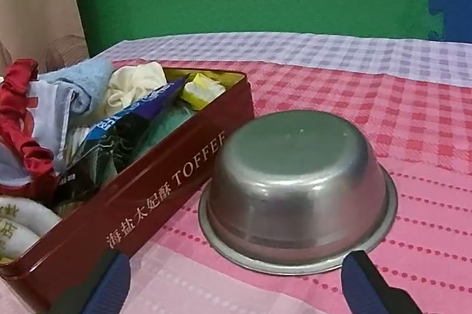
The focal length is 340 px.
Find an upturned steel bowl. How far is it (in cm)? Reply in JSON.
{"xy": [300, 186], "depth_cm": 17.2}
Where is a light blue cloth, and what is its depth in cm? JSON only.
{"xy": [84, 79], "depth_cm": 24.9}
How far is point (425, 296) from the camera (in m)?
0.139
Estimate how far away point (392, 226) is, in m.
0.181
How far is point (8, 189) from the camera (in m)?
0.157
